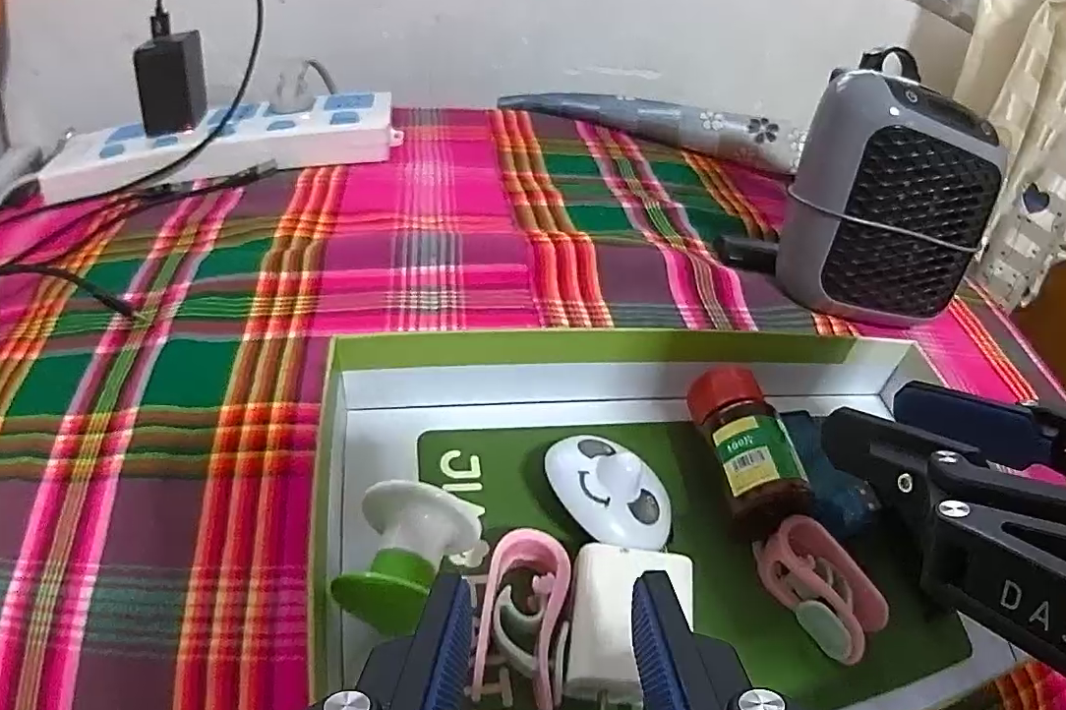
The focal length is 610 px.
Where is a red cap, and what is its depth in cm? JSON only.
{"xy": [731, 384], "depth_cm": 20.0}
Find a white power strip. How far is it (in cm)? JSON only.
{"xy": [342, 126], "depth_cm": 32.2}
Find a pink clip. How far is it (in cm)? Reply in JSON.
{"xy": [523, 548], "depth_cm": 16.2}
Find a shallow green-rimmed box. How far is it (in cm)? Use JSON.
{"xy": [539, 384], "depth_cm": 21.2}
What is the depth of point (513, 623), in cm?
15.1
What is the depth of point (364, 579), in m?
0.134
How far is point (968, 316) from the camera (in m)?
0.340
